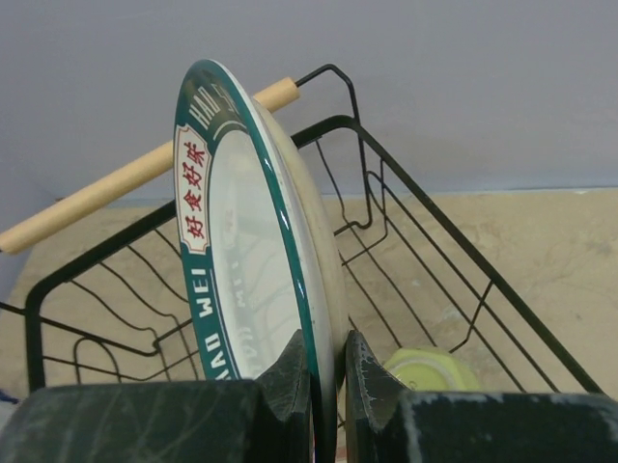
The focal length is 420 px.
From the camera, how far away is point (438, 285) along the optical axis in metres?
0.42

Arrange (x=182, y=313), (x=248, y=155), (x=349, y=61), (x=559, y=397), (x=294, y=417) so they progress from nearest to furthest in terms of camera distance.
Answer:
(x=559, y=397), (x=294, y=417), (x=248, y=155), (x=349, y=61), (x=182, y=313)

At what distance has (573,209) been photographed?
1.384 feet

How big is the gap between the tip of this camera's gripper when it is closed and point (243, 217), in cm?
9.6

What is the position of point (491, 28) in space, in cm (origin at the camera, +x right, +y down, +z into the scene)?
(14.4, -16.0, 32.0)

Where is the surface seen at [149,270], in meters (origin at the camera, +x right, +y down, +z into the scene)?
(-0.195, 0.048, 0.525)

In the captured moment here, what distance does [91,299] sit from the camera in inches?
20.70

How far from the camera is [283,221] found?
0.359 feet

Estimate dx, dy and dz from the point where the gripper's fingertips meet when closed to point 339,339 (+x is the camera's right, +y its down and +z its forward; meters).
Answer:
(0.001, -0.008, -0.029)

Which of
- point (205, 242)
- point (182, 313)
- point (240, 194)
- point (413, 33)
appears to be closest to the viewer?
point (240, 194)

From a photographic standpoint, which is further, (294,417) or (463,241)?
(463,241)

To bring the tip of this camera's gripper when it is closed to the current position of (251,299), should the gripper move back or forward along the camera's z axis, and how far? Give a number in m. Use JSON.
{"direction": "forward", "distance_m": 0.088}

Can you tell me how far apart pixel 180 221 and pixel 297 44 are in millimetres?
195

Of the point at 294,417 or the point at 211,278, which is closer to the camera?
the point at 294,417

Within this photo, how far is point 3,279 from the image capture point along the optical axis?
56.7cm

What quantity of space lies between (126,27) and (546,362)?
47.4 cm

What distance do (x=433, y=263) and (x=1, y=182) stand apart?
56.4 centimetres

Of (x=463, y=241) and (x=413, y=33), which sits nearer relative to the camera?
(x=463, y=241)

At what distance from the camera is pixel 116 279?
532mm

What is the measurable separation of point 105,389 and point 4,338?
62.0 centimetres

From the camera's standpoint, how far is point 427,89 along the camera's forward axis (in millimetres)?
379

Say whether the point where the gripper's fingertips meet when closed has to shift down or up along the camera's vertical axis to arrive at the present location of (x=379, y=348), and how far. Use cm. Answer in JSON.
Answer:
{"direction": "down", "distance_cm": 7.6}

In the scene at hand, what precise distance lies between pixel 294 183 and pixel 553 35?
309mm

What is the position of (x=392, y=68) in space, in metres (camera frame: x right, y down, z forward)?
(0.074, -0.145, 0.367)

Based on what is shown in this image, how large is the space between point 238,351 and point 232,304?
0.091ft

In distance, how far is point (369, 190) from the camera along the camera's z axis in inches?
18.06

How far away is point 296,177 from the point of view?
120 mm
